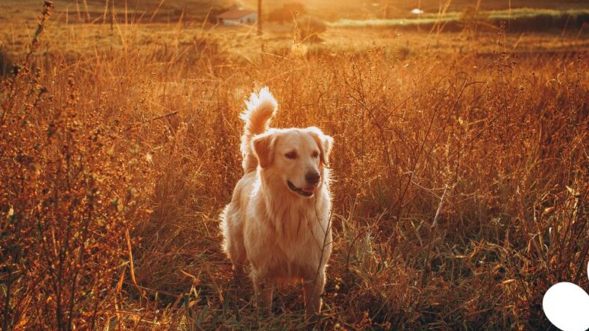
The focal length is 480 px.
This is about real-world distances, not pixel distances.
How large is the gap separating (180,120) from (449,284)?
342 centimetres

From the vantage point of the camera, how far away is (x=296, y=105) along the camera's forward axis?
462 cm

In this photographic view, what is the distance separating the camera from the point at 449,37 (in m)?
21.1

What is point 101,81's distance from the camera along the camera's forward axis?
16.3ft

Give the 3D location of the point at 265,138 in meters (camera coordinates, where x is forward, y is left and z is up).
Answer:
(2.99, 0.18, 0.17)

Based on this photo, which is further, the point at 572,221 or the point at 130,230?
the point at 130,230

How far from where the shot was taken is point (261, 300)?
2831mm

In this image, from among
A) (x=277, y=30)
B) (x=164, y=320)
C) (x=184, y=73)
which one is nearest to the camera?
(x=164, y=320)

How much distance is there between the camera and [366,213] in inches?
153

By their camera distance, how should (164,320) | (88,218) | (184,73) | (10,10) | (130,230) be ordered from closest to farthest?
(88,218) → (164,320) → (130,230) → (184,73) → (10,10)

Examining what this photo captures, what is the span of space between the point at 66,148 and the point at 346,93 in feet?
11.1

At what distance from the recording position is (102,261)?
2023 millimetres

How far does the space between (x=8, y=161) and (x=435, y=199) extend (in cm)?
299

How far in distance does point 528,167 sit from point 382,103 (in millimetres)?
1373

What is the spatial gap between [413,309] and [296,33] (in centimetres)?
288

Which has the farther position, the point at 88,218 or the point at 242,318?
the point at 242,318

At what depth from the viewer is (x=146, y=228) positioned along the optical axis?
3.64 metres

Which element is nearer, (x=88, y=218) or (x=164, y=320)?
(x=88, y=218)

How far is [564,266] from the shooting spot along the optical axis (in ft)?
8.39

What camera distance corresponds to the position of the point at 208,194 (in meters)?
4.27

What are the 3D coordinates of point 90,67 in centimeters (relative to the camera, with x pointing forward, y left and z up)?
(567, 245, 118)

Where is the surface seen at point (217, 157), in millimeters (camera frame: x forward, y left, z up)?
(4355, 707, 78)

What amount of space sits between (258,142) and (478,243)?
5.94 ft
